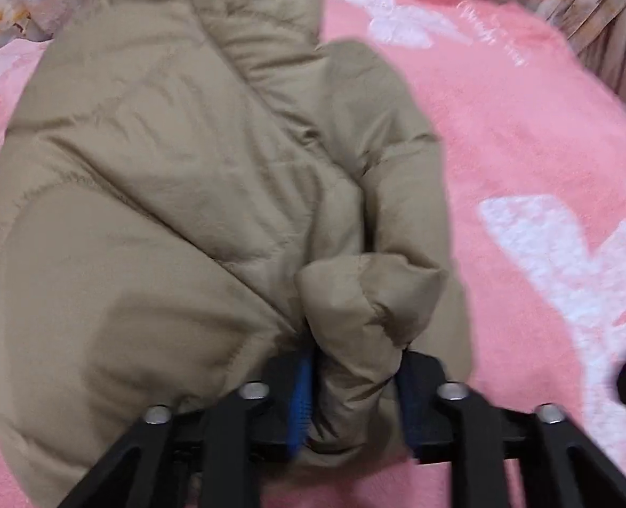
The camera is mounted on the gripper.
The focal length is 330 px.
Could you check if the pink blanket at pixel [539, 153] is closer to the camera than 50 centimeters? Yep
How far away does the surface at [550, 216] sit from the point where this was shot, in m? About 0.228 meters
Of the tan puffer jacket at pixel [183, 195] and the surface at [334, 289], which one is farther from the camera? The tan puffer jacket at pixel [183, 195]
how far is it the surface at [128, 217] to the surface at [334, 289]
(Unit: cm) About 9.0 centimeters
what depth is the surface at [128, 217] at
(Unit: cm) About 11.7 centimeters
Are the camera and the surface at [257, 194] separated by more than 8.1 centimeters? Yep
